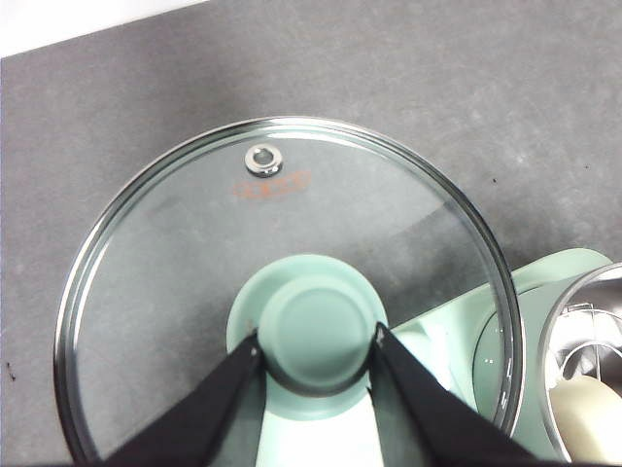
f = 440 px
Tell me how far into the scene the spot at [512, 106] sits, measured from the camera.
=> 46.7 centimetres or so.
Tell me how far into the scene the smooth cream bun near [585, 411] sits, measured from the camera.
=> 27.2 centimetres or so.
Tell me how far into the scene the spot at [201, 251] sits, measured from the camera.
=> 38.5 centimetres or so.
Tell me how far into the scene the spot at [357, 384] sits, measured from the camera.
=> 11.1 centimetres or so.
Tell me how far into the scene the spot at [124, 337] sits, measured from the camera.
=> 36.3 centimetres or so.
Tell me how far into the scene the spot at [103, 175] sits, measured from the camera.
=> 39.7 centimetres or so.
